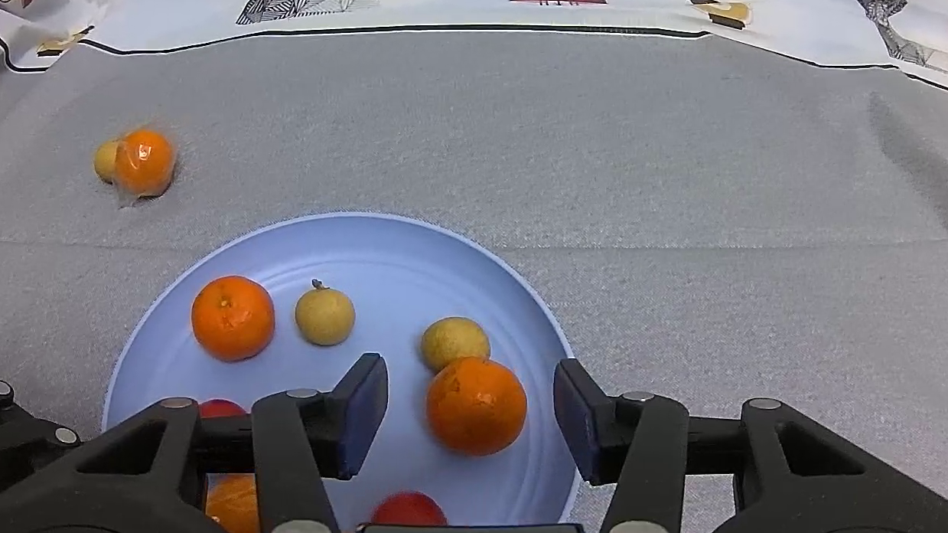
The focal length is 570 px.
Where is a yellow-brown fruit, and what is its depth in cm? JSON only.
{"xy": [451, 344], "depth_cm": 22.9}
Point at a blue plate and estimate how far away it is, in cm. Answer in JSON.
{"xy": [537, 326], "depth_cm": 23.7}
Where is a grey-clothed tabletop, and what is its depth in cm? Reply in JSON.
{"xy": [708, 181], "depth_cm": 31.8}
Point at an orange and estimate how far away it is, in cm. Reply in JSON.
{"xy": [475, 406], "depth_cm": 20.1}
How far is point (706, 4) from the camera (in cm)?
42.8
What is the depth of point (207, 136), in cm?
34.3
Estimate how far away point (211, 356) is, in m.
0.24
